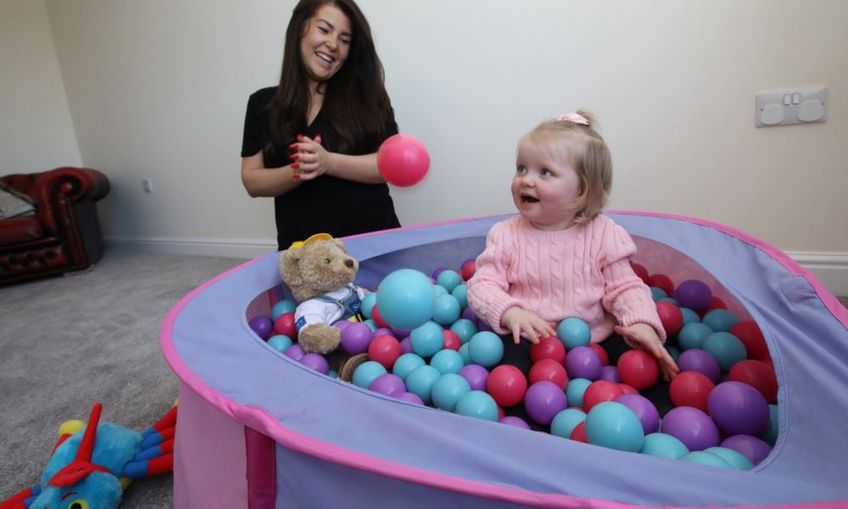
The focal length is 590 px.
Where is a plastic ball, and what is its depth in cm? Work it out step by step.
Pixel: (739, 409)
Edge pixels: (710, 393), (767, 425)
Size in pixels = √((767 − 710)² + (425 − 393)²) = 65 px
True size ≈ 6.4 cm
Depth = focal length × true size ÷ size in pixels = 590 × 6.4 ÷ 65 = 58.1 cm
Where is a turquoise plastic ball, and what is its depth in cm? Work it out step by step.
Pixel: (405, 299)
Edge pixels: (405, 269), (406, 329)
Size in pixels = √((406 − 405)² + (329 − 269)²) = 60 px
True size ≈ 7.0 cm
Depth = focal length × true size ÷ size in pixels = 590 × 7.0 ÷ 60 = 68.8 cm
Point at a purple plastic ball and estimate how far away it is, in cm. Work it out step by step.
Pixel: (690, 427)
Edge pixels: (664, 416), (719, 439)
Size in pixels = √((719 − 664)² + (439 − 416)²) = 60 px
True size ≈ 5.7 cm
Depth = focal length × true size ÷ size in pixels = 590 × 5.7 ÷ 60 = 56.0 cm
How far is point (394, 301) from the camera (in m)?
0.68
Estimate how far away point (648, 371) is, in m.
0.66
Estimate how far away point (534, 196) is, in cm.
69.6
